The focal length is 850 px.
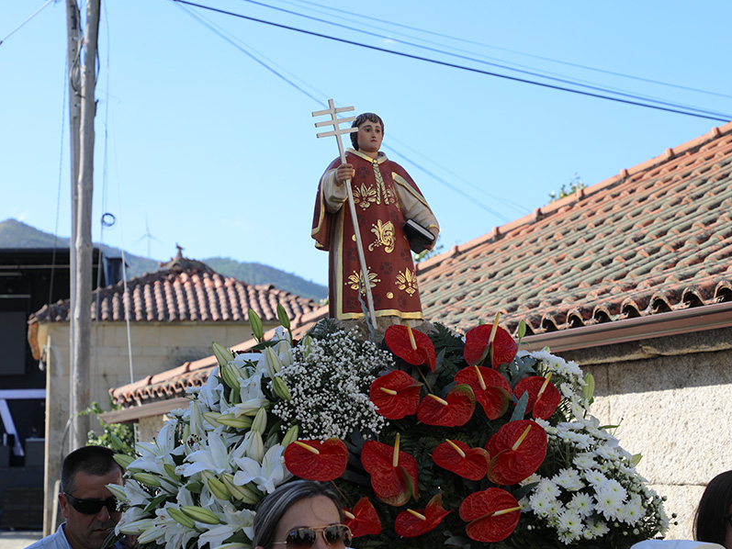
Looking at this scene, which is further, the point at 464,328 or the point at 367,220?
the point at 464,328

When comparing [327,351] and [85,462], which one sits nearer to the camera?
[327,351]

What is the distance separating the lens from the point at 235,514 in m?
2.67

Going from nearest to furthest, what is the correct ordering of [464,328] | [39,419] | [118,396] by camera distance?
1. [464,328]
2. [118,396]
3. [39,419]

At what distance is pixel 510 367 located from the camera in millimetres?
3168

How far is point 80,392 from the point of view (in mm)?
10025

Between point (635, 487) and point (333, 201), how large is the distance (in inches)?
65.0

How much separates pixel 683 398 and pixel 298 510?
370 centimetres

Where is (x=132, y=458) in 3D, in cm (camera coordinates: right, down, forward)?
(-95, 75, 345)

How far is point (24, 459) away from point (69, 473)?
22.2 metres

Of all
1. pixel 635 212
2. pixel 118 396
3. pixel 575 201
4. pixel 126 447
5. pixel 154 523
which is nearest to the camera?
pixel 154 523

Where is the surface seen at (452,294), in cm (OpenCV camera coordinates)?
(91, 21, 891)

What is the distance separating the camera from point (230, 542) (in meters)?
2.63

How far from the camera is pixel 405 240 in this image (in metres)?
3.72

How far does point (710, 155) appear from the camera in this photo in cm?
858

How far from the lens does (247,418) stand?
2.92m

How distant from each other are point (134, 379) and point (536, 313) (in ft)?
41.1

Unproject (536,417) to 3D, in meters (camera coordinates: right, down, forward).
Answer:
(0.60, 0.50, 2.96)

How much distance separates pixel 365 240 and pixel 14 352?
2335cm

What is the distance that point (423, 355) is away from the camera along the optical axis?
3.02 metres

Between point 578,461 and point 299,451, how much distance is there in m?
0.95

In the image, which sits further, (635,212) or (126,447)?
(635,212)

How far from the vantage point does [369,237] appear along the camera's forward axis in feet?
11.9
